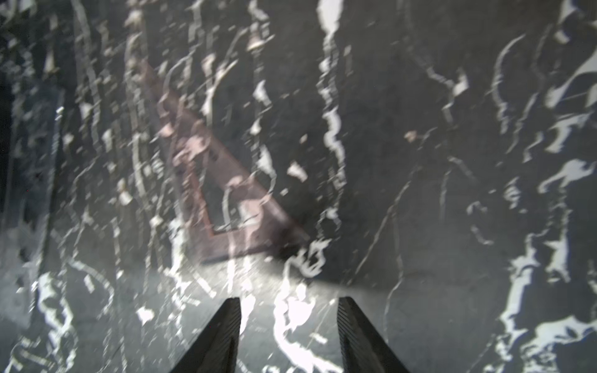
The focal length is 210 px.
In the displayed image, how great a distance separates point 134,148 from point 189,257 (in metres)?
0.07

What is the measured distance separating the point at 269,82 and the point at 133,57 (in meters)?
0.08

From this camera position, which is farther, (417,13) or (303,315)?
(303,315)

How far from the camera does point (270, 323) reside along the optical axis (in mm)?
130

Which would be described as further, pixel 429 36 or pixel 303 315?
pixel 303 315

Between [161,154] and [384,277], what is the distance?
14.6 centimetres

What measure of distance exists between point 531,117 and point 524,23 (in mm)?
40

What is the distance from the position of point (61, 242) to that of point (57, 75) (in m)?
0.10

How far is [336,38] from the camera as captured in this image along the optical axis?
10.6 centimetres

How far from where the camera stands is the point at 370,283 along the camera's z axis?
0.12m

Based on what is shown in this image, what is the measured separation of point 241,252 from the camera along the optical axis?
127mm

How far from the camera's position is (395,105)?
0.351ft

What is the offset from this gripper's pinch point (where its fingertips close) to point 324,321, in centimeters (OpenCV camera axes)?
(1.6, 2.4, 3.2)

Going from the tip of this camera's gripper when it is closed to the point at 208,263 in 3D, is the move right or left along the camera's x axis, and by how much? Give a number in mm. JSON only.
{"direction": "left", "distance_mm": 56}

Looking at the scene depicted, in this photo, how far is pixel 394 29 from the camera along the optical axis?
0.337 ft

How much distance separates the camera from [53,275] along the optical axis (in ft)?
0.48

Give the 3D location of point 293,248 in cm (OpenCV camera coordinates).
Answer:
(0.2, 3.2, 12.3)

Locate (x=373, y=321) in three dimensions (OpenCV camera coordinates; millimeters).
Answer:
(49, 72, 123)

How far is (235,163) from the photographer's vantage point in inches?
4.75

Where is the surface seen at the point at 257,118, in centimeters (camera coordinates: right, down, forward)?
(-1.8, -3.7, 11.6)

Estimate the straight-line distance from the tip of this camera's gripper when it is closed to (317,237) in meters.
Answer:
0.04

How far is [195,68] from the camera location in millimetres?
117

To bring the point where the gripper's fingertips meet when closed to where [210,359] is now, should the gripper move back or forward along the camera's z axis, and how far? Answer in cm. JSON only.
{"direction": "back", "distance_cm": 3.8}

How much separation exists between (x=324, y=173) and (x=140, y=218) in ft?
0.39
